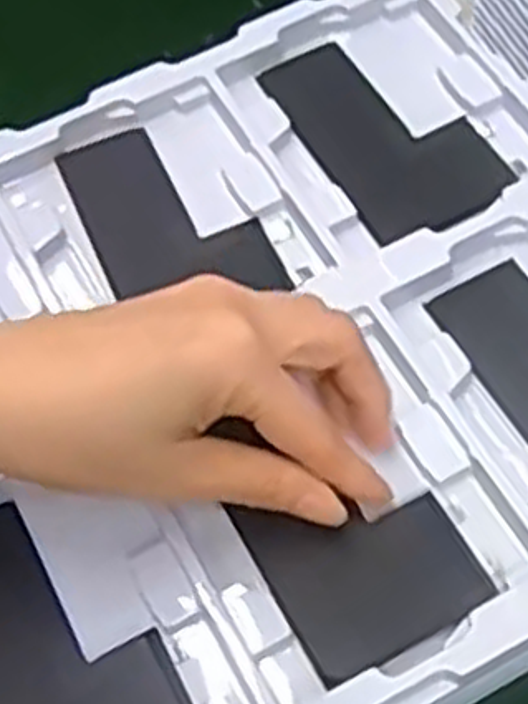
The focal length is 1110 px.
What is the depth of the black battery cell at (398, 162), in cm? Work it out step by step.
Edges: (322, 46), (456, 224)
Physical size ≈ 8.9 cm
Size in the image = sqrt((456 - 322)^2 + (224 - 46)^2) = 223 px
Distance from the camera = focal length * physical size / size in the image = 1110 * 8.9 / 223 = 44.3 cm
